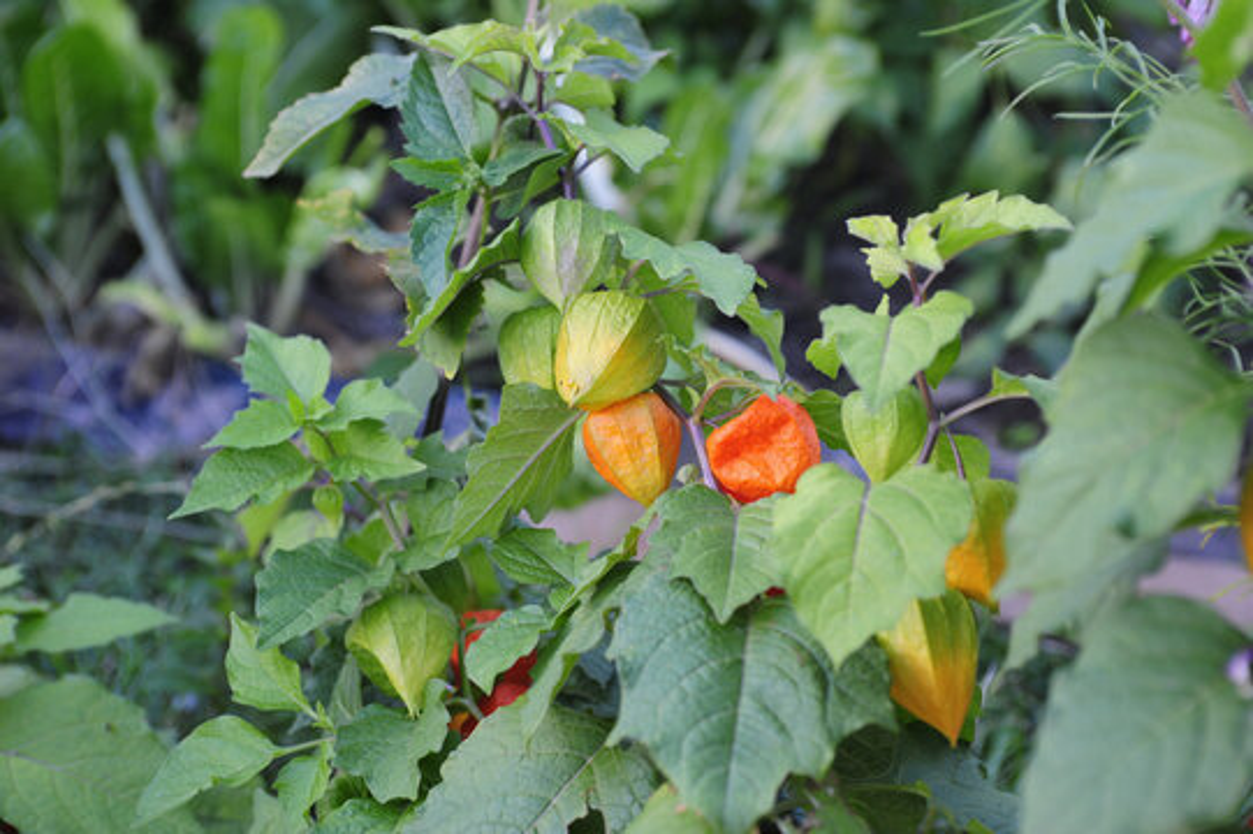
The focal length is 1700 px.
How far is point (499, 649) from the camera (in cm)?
58.9
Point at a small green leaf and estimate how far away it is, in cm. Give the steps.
Position in the image: (867, 547)
Edge pixels: (793, 603), (960, 480)
Apparent span = √((960 − 793)² + (603 − 480)²) = 207 px
Real span ≈ 6.2 cm
Distance from the camera = focal length × real span / apparent span = 1700 × 6.2 / 207 = 50.9 cm
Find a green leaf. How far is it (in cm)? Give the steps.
Position in the image: (1122, 452)
Edge pixels: (1004, 594), (1200, 346)
Apparent span = √((1200 − 1004)² + (594 − 346)²) = 316 px
Real span ≈ 8.5 cm
Distance from the camera = focal length × real span / apparent span = 1700 × 8.5 / 316 = 45.7 cm
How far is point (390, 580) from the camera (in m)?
0.656
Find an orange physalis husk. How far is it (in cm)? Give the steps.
Position in the image: (934, 661)
Edge pixels: (932, 598), (953, 744)
Apparent span = √((953 − 932)² + (744 − 598)²) = 148 px
Real span ≈ 4.7 cm
Distance from the camera = focal length × real span / apparent span = 1700 × 4.7 / 148 = 54.0 cm
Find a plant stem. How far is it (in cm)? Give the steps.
Position in the image: (691, 434)
Edge pixels: (658, 385), (721, 489)
Apparent span = √((721 − 658)² + (489 − 385)²) = 122 px
Real span ≈ 4.4 cm
Distance from the camera = focal length × real span / apparent span = 1700 × 4.4 / 122 = 61.3 cm
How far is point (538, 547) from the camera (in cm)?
64.2
